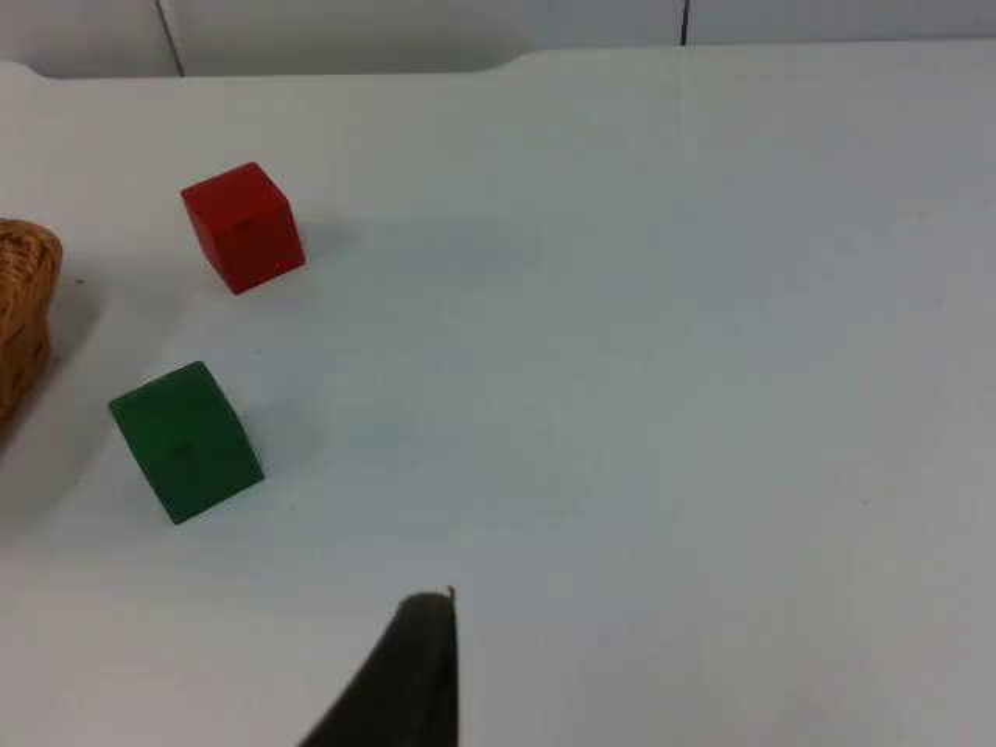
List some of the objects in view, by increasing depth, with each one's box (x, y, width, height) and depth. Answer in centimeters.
1. green cube: [109, 361, 154, 163], 44.3 cm
2. red cube: [181, 163, 124, 131], 54.6 cm

